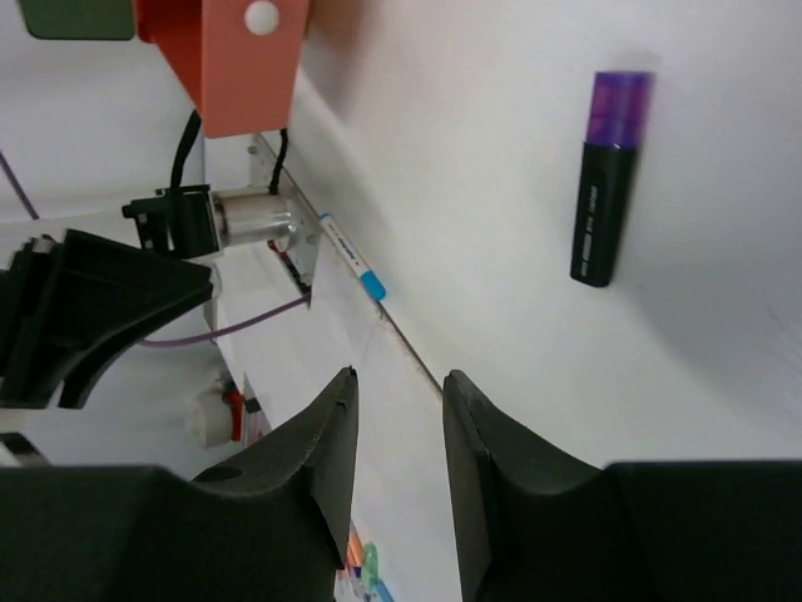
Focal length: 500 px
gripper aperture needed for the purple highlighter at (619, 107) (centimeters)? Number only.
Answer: 2.4
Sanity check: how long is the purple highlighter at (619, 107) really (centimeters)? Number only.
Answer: 10.3
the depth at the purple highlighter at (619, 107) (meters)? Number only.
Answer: 0.224
